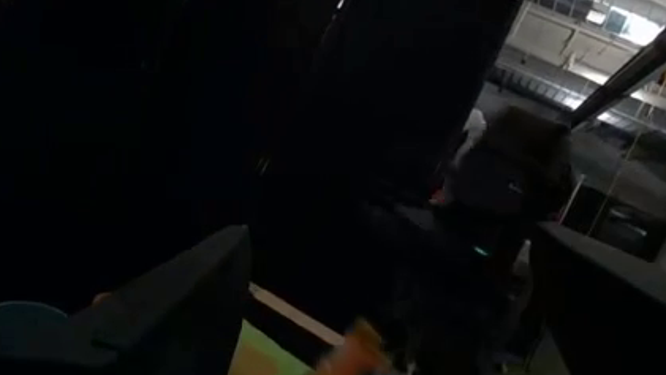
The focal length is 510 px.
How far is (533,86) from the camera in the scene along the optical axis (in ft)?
15.73

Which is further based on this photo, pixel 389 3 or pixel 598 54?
pixel 598 54

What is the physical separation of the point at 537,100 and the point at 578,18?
1.23m

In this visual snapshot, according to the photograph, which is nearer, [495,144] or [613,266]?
[613,266]

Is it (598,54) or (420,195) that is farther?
(598,54)

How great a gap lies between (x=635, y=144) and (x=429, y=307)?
5.28 metres

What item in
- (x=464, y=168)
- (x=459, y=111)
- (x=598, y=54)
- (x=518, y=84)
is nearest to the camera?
(x=464, y=168)

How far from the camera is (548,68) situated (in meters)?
4.70

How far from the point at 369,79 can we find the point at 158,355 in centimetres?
159.1

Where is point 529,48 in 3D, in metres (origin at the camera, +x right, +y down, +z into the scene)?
(1.783, -1.264, 4.527)

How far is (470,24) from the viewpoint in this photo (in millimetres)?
1498

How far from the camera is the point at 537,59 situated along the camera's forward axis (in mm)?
4746

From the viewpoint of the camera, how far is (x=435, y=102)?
5.009ft

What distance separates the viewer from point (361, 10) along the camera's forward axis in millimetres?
1630

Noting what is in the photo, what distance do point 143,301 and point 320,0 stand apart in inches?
68.03

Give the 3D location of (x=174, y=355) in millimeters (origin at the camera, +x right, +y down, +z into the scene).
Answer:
(-22, 23, 72)

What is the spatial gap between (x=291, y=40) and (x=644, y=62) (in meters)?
2.55

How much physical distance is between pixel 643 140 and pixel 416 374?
5.09 meters

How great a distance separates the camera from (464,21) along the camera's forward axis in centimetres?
150.5

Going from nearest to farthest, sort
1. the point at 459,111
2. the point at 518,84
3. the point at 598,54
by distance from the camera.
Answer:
the point at 459,111
the point at 598,54
the point at 518,84

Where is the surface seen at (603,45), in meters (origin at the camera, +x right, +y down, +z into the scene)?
(2.214, -1.164, 4.046)

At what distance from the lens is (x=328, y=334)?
3.013 ft

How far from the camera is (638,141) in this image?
16.018 feet
